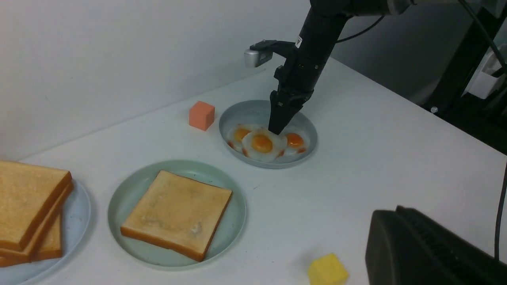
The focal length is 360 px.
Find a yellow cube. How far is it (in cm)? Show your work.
Pixel: (327, 270)
Edge pixels: (307, 269), (346, 269)
Apparent size = 346 − 307 = 39 px
Real size ≈ 4.8 cm
Distance = focal length × real size ÷ apparent size = 360 × 4.8 ÷ 39 = 44.3 cm
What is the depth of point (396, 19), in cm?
116.1
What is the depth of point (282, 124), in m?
0.606
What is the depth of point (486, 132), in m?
0.877
